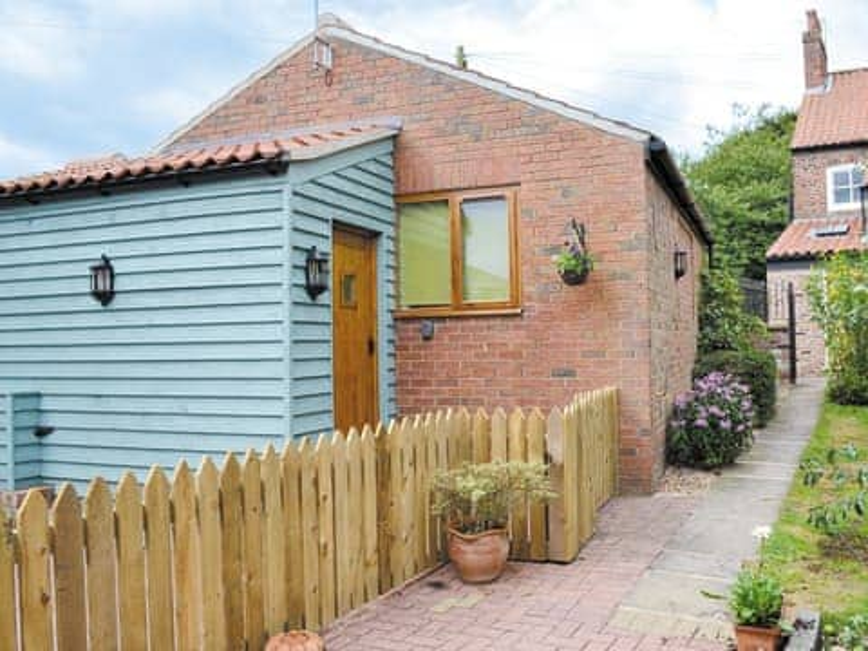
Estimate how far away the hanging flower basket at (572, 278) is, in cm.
766.8
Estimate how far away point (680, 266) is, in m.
9.88
